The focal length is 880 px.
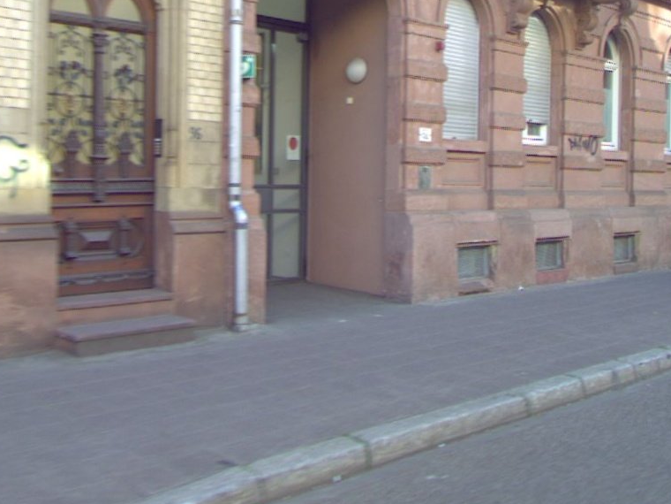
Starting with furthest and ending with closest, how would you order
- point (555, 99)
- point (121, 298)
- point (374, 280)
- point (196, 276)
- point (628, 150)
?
point (628, 150) → point (555, 99) → point (374, 280) → point (196, 276) → point (121, 298)

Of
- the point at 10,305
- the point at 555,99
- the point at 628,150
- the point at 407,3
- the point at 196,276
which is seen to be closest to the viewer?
the point at 10,305

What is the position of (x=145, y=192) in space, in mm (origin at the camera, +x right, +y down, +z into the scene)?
(-1706, -510, 7702)

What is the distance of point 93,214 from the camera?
24.0 ft

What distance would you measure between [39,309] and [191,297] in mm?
1524

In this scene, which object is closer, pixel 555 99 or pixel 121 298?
pixel 121 298

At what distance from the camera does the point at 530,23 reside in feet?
40.6

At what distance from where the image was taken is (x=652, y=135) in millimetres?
14829

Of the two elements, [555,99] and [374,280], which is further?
[555,99]

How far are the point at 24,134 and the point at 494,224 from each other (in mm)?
6465

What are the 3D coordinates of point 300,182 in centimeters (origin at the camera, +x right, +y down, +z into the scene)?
(-45, -85, 1106)

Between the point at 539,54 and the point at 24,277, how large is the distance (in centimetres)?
853

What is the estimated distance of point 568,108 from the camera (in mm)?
12853

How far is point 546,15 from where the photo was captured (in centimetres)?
1258

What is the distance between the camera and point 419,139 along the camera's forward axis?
33.8ft

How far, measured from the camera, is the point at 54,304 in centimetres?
672

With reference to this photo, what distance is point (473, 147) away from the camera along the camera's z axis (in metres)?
11.3

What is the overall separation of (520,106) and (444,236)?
2.46 meters

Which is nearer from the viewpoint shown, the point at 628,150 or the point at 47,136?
the point at 47,136

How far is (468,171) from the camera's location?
37.0ft

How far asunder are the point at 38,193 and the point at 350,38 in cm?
517

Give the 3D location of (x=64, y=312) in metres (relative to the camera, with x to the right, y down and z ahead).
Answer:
(-2.16, 0.47, 6.80)

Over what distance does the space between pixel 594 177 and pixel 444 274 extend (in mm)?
4072
